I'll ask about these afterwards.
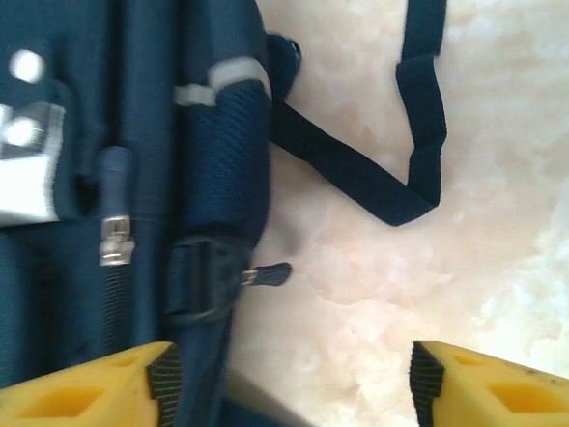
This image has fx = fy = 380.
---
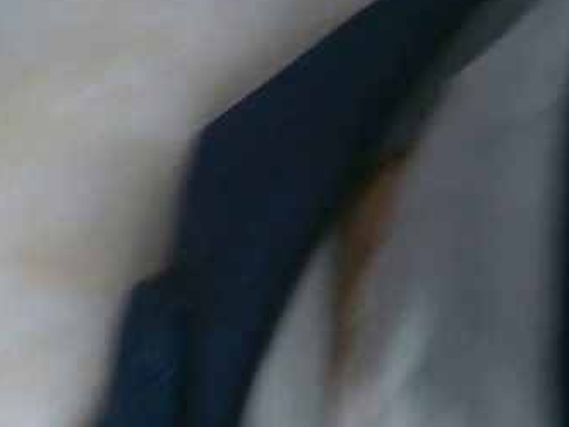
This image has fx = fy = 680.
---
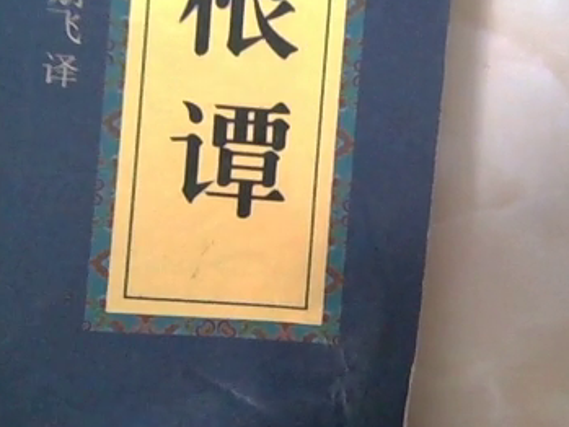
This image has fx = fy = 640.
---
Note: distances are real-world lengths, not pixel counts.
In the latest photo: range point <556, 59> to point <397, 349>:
0.045 m.
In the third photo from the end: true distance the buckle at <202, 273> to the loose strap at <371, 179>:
0.114 m.
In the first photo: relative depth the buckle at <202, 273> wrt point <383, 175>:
-0.064 m.
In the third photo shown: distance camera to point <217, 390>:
0.094 m.
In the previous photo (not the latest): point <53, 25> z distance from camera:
0.183 m.
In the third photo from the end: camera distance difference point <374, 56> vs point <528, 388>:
0.177 m.
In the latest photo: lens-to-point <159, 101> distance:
0.094 m.
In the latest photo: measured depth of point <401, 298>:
0.087 m.
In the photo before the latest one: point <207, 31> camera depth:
0.196 m.
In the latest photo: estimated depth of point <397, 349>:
0.087 m.
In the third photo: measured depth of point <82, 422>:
0.099 m.
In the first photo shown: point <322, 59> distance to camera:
0.256 m.
